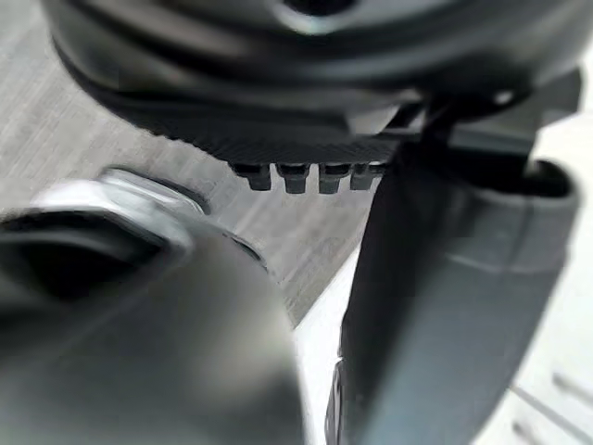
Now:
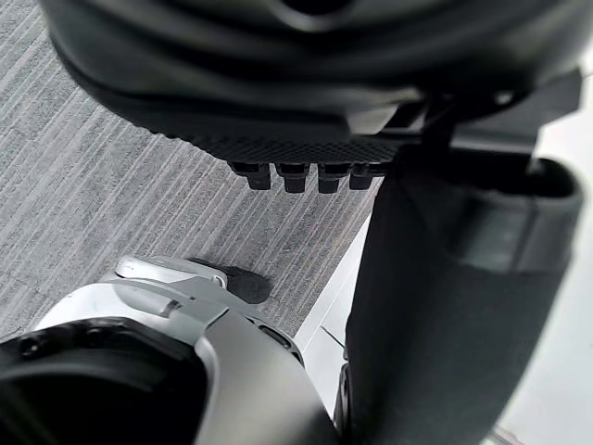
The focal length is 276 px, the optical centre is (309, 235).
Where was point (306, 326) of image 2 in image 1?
[342, 273]
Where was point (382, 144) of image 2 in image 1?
on the gripper
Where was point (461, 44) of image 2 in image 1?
on the gripper
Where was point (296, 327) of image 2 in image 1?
[333, 272]
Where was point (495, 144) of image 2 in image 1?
moved
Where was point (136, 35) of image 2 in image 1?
on the gripper
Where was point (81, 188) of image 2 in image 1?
hidden
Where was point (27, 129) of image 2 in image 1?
hidden
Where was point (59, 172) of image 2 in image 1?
hidden
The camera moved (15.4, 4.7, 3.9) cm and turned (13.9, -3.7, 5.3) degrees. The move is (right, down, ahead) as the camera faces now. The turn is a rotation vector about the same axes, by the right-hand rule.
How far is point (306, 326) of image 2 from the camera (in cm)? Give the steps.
In image 1: (342, 273)
Lens distortion: small
Corrected for the turn = (342, 273) rotated by (-13.9, 3.7, -5.3) degrees = (370, 341)
Shift in x = 370 − 306 = 64 px
Pixels from centre = 370 − 309 = 61 px
Depth = (focal length × move right − pixels from centre × move ahead) / shift = (276 × 15.4 − 61 × 3.9) / 64 = (4250.4 − 237.9) / 64 = 4012.5 / 64 = 62.7 cm
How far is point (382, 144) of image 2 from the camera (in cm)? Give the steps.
In image 1: it moves with the camera, so can't triangulate
Depth ≈ 6.3 cm
